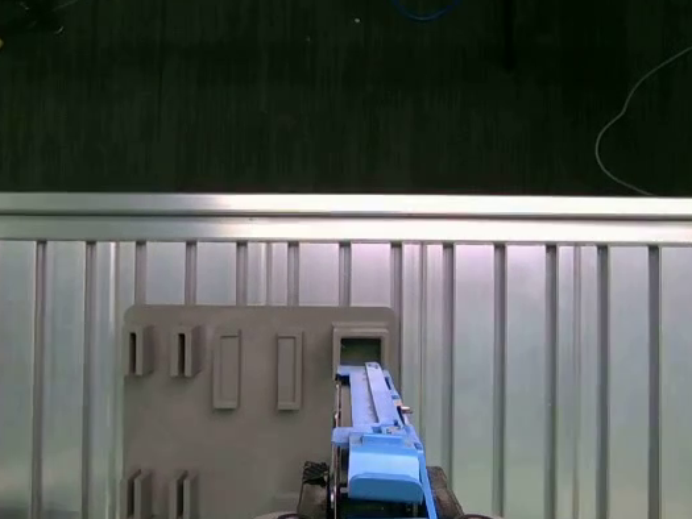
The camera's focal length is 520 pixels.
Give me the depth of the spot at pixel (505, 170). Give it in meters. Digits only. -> 1.24
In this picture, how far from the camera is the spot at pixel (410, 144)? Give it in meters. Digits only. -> 1.24
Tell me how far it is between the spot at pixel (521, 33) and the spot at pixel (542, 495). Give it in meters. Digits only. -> 1.15
